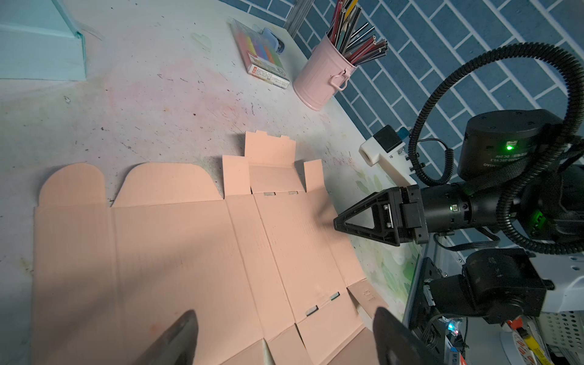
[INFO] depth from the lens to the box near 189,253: 19.2 centimeters
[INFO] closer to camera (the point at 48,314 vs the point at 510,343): the point at 48,314
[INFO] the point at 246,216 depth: 24.6 centimeters
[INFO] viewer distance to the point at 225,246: 21.4 centimeters
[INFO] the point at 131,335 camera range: 14.5 centimeters
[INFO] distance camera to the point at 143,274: 16.5 centimeters
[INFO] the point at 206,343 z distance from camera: 16.8 centimeters
